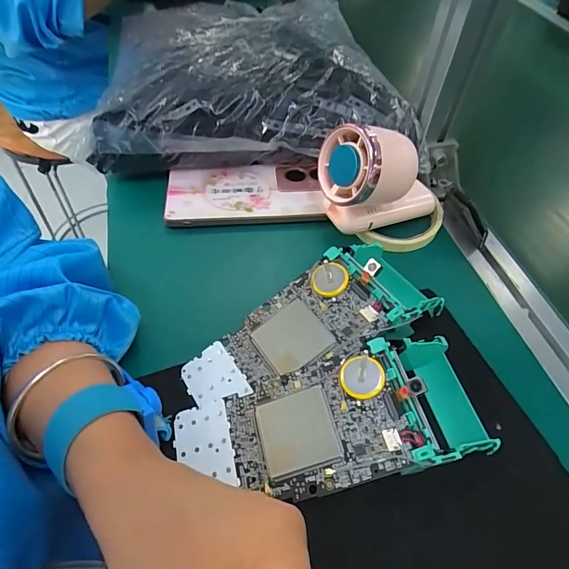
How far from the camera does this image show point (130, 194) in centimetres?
38.7

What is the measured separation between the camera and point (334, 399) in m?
0.23

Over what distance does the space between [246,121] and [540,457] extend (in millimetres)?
337

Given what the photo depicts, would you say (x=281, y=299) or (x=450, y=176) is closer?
(x=281, y=299)

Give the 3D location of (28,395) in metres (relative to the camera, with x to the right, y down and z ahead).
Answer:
(-0.130, 0.056, 0.206)

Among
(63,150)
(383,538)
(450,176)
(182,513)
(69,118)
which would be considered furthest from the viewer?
(63,150)

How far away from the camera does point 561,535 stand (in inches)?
8.64

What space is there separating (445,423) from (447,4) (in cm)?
32.1

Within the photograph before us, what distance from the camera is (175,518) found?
0.16 m

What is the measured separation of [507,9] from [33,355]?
416 mm

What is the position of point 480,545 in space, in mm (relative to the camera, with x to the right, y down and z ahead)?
(104, 138, 214)

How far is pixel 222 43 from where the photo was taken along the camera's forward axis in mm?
385

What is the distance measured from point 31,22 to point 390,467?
69.5 centimetres

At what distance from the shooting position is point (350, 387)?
225mm

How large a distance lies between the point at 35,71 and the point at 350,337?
75.5 centimetres

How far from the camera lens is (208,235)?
36.6cm

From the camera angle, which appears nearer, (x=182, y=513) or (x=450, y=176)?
(x=182, y=513)

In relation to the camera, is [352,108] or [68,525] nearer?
[68,525]

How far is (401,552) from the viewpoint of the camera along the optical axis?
0.21 m

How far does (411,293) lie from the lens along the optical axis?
0.996 ft

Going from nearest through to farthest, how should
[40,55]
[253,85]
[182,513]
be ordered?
[182,513]
[253,85]
[40,55]

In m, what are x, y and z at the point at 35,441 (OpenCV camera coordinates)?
(-0.130, 0.082, 0.212)

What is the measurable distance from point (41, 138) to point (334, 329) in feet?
2.71
